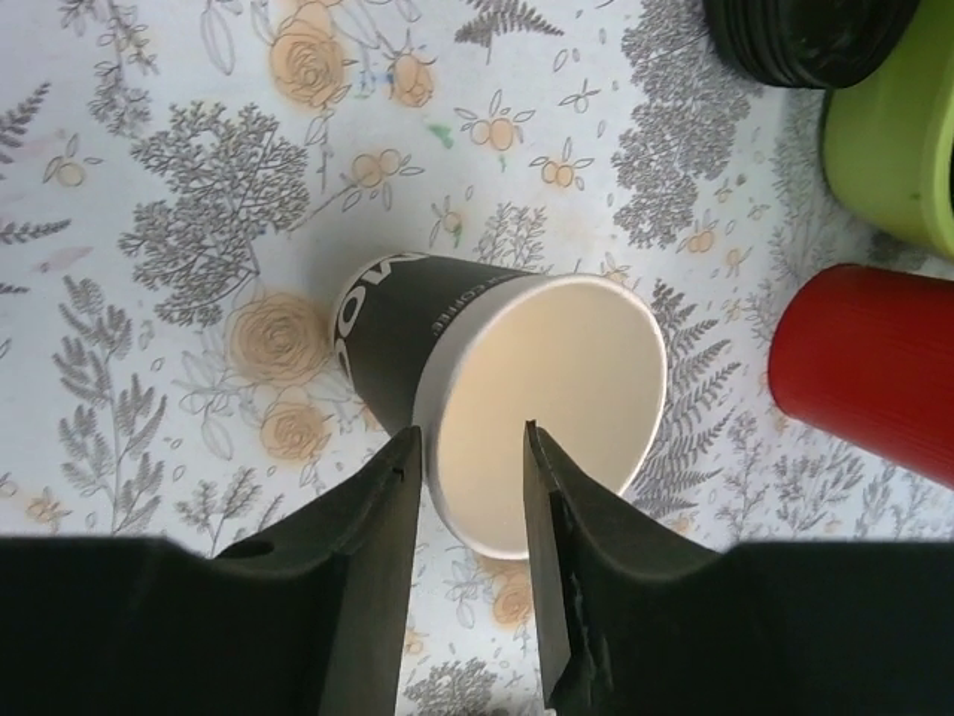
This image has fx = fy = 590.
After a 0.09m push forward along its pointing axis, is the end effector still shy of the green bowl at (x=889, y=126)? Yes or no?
Yes.

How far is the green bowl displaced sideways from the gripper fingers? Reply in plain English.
It comes to 0.192m to the right.

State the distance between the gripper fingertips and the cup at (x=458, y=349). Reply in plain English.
About 0.023m from the cup at (x=458, y=349).

